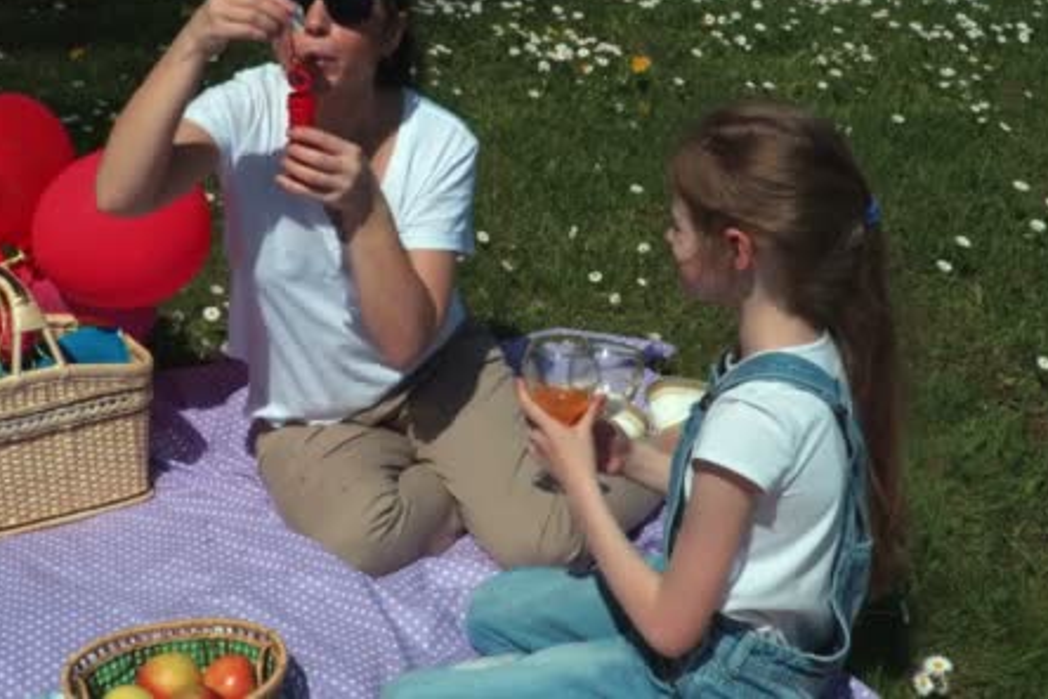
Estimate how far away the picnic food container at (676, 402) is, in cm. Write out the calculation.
Edges: (646, 391), (705, 391)
True span ≈ 16.1 cm
Span in the image = 705 − 646 = 59 px
Focal length ≈ 1560 px
Depth = focal length × true span ÷ span in the image = 1560 × 16.1 ÷ 59 = 425.7 cm
